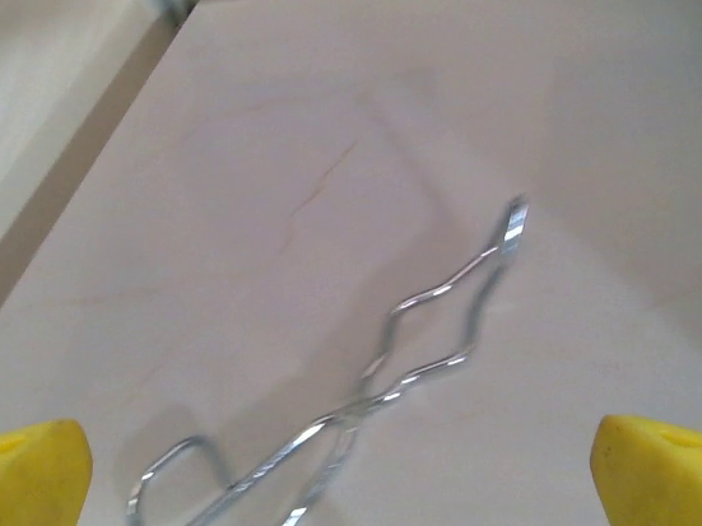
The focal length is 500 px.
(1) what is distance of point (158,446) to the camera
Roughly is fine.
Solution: About 9 inches.
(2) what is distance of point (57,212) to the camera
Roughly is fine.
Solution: About 14 inches.
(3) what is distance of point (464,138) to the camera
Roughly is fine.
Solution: About 12 inches.
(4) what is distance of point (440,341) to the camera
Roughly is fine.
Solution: About 9 inches.
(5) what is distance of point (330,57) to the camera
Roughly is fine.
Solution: About 16 inches.
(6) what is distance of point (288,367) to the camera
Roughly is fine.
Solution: About 10 inches.
